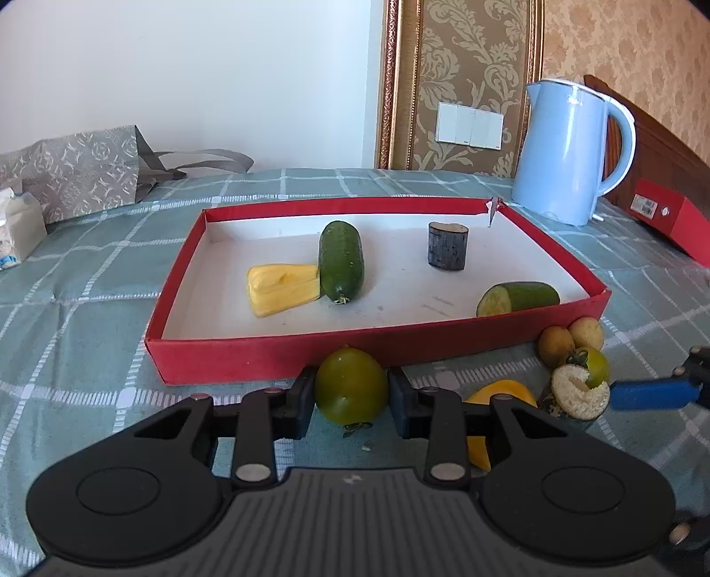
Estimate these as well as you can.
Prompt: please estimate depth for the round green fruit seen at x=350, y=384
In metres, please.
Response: 0.130

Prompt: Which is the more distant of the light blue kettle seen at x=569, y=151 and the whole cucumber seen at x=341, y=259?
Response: light blue kettle

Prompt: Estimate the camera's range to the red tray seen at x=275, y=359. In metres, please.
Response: 0.153

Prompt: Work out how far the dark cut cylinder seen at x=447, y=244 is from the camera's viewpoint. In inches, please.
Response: 10.6

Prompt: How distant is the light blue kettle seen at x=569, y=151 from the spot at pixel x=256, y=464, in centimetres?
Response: 56.1

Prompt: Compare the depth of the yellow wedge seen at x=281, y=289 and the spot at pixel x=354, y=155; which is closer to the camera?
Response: yellow wedge seen at x=281, y=289

